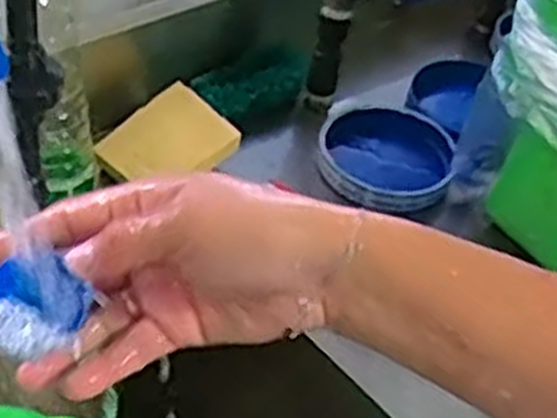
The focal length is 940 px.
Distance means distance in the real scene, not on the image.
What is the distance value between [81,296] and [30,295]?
2.2cm

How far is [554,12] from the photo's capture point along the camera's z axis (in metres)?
0.654

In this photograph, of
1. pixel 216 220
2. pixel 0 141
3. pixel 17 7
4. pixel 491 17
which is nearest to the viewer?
pixel 0 141

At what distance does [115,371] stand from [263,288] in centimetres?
7.5

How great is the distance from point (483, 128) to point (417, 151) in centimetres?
10.0

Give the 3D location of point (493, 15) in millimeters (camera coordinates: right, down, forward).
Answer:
(220, -199, 994)

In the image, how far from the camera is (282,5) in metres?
0.905

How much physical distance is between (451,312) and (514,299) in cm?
2.4

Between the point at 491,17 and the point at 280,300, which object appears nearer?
the point at 280,300

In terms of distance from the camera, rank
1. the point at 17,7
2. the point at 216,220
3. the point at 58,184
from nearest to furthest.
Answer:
the point at 216,220 → the point at 17,7 → the point at 58,184

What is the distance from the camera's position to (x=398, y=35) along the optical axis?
3.373ft

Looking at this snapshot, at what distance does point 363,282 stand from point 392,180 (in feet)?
1.551

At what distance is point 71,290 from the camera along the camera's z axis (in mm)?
379

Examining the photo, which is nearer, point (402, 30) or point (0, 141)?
point (0, 141)

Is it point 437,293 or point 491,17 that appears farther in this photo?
point 491,17

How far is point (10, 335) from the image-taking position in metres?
0.364

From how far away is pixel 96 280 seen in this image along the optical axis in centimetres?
38.3

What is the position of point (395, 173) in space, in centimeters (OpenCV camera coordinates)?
(10.4, -3.2, 84.7)

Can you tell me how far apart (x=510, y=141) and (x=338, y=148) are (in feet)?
0.532

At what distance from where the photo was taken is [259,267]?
373 mm

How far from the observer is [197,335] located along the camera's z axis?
400 mm

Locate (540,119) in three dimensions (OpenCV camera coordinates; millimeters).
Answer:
(183, -62, 673)

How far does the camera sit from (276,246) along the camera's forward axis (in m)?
0.374
